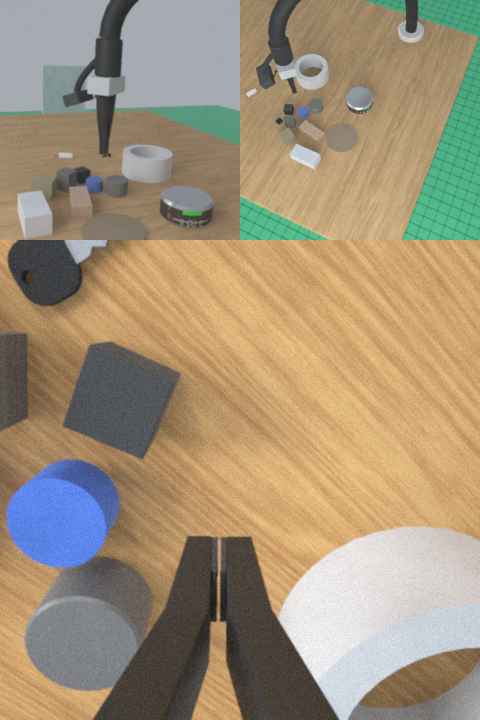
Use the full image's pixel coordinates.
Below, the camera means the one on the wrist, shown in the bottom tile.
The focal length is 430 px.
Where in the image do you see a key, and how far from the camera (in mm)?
[50, 267], 129 mm

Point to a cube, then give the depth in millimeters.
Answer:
[120, 398], 122 millimeters

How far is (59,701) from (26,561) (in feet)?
0.235

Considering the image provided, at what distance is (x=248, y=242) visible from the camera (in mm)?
132

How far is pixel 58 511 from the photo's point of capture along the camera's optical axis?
138 mm

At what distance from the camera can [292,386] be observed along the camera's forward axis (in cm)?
14.8

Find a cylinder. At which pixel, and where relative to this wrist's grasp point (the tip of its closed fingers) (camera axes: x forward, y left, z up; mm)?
[63, 513], offset (31, 52, 9)

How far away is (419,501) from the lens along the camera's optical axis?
0.164 meters

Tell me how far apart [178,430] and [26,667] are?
125 mm

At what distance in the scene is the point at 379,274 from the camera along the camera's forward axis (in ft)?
0.450

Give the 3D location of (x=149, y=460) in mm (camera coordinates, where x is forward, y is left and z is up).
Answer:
(154, 33, 7)

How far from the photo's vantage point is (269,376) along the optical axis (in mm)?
146

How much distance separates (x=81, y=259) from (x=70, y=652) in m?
0.128

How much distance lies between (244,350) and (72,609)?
10.3 cm

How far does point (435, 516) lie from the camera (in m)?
0.167

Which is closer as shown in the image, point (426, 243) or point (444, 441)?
point (426, 243)

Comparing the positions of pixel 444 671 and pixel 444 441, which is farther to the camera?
pixel 444 671

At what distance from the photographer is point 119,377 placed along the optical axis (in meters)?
0.120

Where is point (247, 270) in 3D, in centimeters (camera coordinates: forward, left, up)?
(13.5, -0.2, 6.5)
